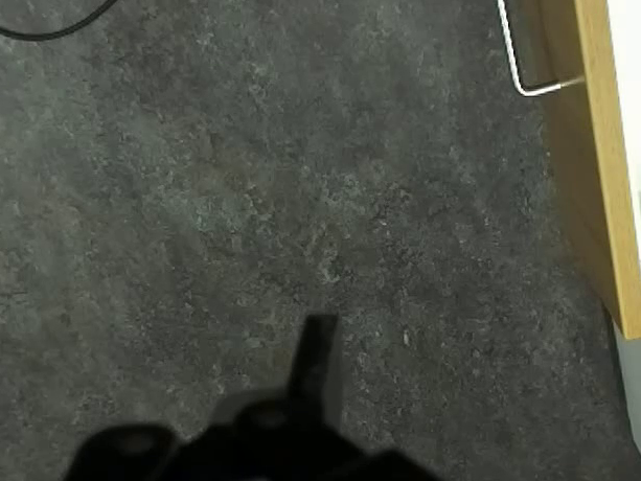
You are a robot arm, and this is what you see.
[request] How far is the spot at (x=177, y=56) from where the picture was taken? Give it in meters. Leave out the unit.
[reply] 1.356
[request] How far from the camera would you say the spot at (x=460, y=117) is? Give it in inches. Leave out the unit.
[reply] 54.8
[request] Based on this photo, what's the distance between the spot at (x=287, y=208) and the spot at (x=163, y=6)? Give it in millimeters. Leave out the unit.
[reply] 427
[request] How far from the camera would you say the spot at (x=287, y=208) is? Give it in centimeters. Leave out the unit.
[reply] 150.2
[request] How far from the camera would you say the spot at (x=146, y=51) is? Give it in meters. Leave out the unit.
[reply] 1.352
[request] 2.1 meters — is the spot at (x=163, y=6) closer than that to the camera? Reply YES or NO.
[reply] YES
